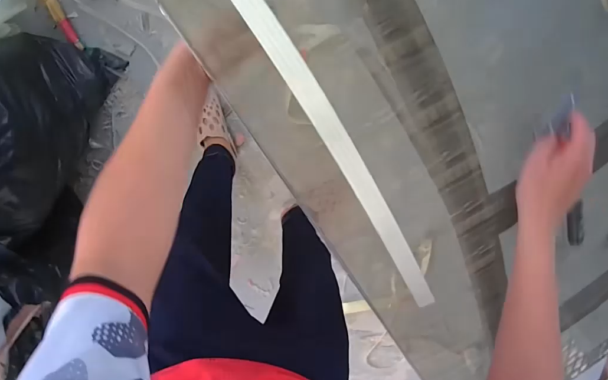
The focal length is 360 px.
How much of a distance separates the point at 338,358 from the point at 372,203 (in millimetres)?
366

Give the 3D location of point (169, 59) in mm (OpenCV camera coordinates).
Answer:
(-144, -142, 358)

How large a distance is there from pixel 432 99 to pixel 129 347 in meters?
0.354

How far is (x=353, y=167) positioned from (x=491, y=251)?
0.812 feet

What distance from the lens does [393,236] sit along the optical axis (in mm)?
411

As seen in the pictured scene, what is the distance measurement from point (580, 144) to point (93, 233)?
0.488 meters

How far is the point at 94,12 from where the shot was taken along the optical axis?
35.17 inches

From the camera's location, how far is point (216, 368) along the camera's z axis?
1.485ft

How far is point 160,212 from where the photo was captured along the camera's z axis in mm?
319

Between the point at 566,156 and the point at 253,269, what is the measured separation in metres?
1.174

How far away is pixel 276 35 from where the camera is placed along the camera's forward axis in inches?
12.15

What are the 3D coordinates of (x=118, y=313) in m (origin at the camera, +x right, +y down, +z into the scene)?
(-0.137, 0.093, 0.235)

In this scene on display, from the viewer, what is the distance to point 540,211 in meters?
0.315

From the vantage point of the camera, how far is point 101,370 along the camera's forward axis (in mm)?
187

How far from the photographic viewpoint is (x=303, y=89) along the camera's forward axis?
1.096 ft

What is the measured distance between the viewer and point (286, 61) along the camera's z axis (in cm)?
32.1

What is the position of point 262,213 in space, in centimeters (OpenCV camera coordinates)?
(-14.3, 8.0, 123.7)
